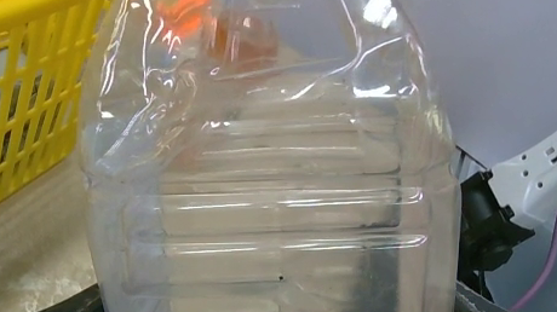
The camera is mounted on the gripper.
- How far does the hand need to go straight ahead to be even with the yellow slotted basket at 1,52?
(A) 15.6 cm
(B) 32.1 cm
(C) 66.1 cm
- (A)
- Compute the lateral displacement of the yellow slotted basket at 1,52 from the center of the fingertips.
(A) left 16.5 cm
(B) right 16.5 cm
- (A)
